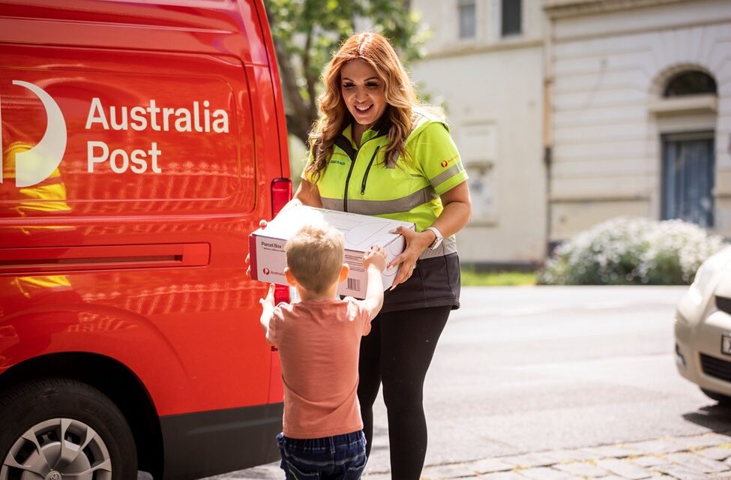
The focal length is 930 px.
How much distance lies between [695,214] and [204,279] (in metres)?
19.9

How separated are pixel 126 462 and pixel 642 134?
20.0 metres

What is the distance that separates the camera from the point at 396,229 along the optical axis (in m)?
3.24

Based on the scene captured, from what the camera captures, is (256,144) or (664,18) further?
(664,18)

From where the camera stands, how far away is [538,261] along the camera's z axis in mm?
23266

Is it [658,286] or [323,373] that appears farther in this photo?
[658,286]

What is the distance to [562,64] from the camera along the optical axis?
2309 cm

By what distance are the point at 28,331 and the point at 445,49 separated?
2245 centimetres

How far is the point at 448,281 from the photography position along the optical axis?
3.51 m

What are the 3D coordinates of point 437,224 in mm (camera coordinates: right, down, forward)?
(259, -55, 3352)

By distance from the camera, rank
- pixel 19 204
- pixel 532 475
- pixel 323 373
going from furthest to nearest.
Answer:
pixel 532 475
pixel 19 204
pixel 323 373

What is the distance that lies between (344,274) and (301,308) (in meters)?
0.17

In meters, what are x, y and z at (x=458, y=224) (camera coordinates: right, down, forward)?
(0.34, -0.06, 3.37)

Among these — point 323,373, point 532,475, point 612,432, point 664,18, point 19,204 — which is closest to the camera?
point 323,373

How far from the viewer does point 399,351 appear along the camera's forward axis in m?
3.48

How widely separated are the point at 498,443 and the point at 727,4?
18.3 meters

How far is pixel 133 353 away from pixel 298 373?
0.95 m

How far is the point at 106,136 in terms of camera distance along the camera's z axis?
11.7 ft

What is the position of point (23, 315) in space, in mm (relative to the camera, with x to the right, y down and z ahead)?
(-1237, 273, 3369)

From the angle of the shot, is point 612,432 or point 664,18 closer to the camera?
point 612,432

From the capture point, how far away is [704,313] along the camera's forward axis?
5.85 meters

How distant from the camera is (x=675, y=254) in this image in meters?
17.0

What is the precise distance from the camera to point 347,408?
9.64ft
